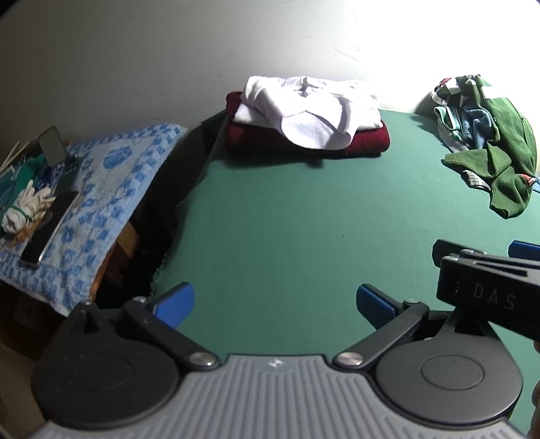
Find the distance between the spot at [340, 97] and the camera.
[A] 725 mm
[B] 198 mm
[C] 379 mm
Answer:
[C] 379 mm
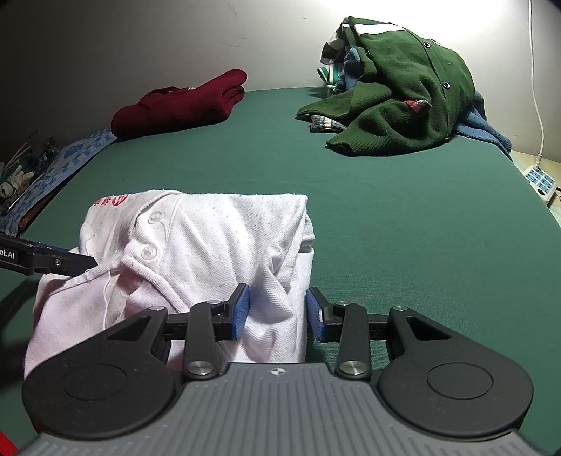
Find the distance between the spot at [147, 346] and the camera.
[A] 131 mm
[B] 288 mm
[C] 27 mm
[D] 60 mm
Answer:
[D] 60 mm
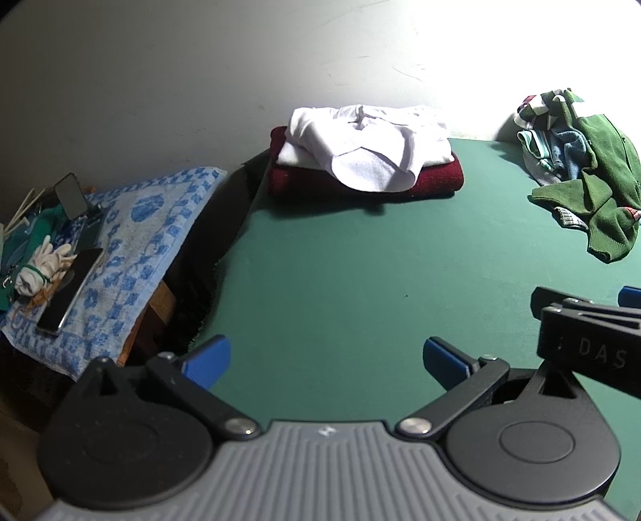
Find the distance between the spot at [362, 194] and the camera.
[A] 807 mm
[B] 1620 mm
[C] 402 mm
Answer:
[C] 402 mm
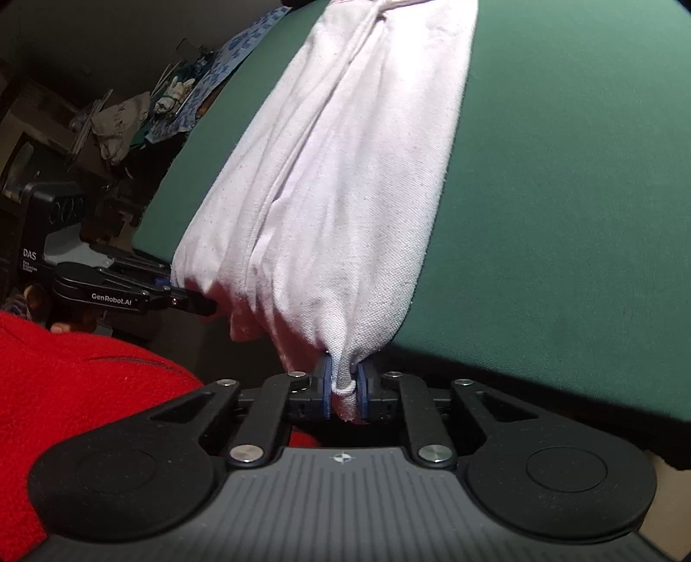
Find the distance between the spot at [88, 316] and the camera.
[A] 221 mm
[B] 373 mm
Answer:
[A] 221 mm
